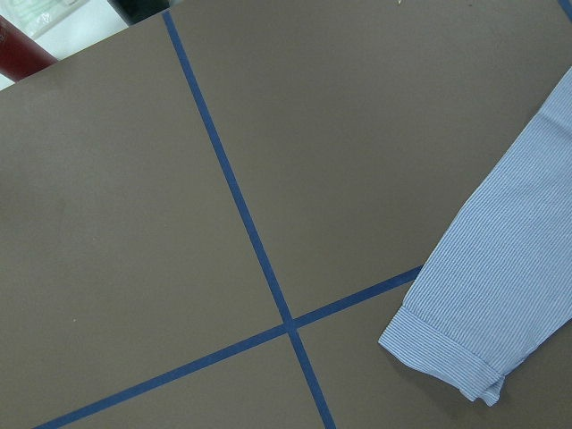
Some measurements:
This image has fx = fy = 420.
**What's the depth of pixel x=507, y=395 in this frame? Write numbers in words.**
thirty-nine centimetres

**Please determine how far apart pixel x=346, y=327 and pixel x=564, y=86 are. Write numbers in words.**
thirty-three centimetres

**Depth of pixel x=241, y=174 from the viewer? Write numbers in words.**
forty-six centimetres

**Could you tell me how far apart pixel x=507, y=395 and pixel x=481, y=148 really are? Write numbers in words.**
twenty-four centimetres

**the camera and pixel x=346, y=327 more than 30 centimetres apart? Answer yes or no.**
yes

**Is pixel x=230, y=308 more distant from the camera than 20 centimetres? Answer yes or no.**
yes

